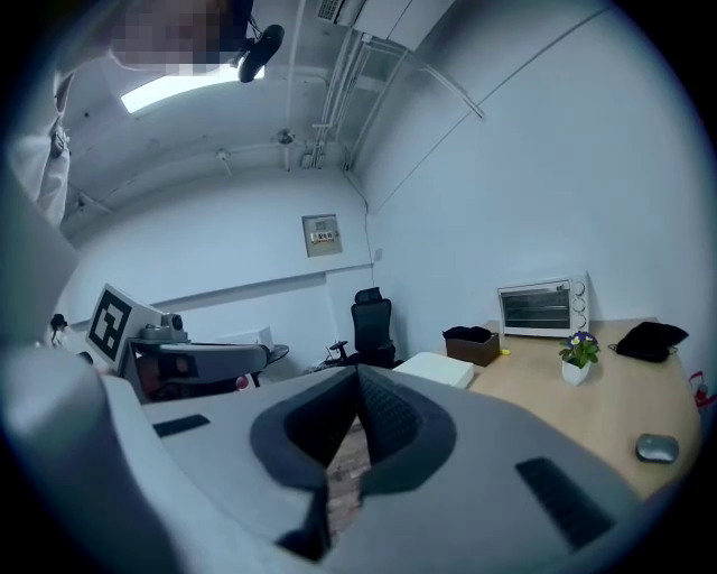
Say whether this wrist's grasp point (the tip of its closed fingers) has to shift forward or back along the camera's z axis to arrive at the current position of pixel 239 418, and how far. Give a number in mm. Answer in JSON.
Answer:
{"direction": "back", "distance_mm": 64}

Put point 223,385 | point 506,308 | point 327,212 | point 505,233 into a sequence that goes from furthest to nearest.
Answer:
point 327,212 → point 505,233 → point 506,308 → point 223,385

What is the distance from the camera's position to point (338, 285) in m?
2.094

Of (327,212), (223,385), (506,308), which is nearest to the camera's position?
(223,385)

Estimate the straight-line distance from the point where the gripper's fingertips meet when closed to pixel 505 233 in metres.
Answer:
1.164

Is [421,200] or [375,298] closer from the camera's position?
[421,200]

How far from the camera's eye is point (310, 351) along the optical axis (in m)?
1.914

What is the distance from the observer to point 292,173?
2.006m

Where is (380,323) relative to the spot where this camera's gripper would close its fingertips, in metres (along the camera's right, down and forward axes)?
(0.247, 0.370, 1.664)

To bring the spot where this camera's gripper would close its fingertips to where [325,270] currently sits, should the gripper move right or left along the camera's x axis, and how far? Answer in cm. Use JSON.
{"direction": "left", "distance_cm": 38.8}

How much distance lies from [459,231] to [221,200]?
2.631 m

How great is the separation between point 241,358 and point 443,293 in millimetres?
1476

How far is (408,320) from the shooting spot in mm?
1873

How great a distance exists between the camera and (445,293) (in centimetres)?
132.3

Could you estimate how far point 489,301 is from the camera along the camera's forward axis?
3.170 feet

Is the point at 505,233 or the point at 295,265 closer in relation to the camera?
the point at 505,233

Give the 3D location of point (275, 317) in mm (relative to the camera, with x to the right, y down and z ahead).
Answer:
(-960, 392, 1821)

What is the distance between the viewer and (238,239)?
1714 millimetres

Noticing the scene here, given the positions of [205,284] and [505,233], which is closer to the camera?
[505,233]

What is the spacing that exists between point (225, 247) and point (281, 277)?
782 millimetres

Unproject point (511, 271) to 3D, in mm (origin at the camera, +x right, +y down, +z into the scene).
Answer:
(911, -72, 797)

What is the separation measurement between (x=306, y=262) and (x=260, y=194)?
43.40 inches

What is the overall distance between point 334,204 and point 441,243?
5.014 feet

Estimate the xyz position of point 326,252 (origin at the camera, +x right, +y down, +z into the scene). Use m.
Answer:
(-0.390, -0.388, 2.054)

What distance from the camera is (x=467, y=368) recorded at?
0.464 m

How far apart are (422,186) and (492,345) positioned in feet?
4.352

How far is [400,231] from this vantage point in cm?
172.0
